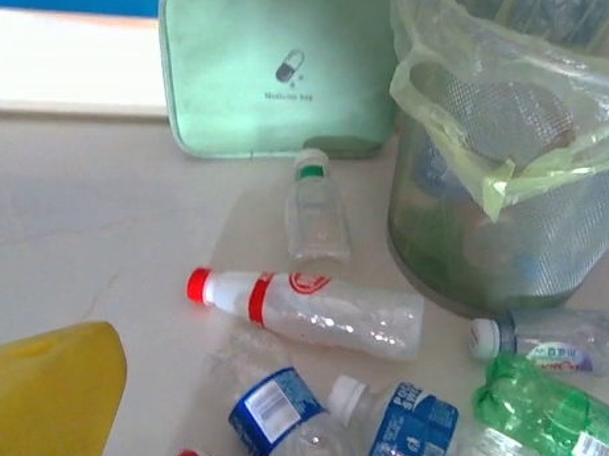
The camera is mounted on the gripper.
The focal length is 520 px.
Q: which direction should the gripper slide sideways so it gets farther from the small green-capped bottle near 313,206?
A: right
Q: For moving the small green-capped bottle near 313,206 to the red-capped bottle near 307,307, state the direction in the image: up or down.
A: down
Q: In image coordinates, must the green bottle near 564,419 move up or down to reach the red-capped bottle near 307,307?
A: up
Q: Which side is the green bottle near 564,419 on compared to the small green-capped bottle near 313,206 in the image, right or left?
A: right
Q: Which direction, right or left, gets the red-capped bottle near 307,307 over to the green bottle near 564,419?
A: right
